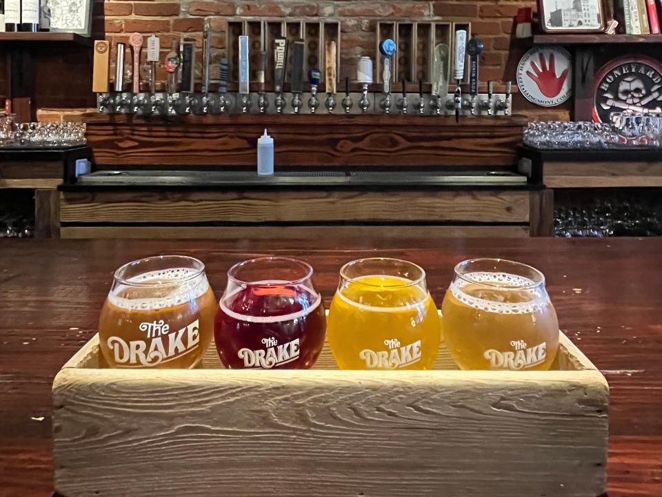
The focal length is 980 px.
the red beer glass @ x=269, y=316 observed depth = 60.6 centimetres
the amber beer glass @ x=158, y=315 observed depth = 61.0 centimetres
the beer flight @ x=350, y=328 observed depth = 61.2 centimetres
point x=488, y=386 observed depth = 57.2 centimetres
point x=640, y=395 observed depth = 64.3 centimetres
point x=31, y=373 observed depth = 66.3 centimetres
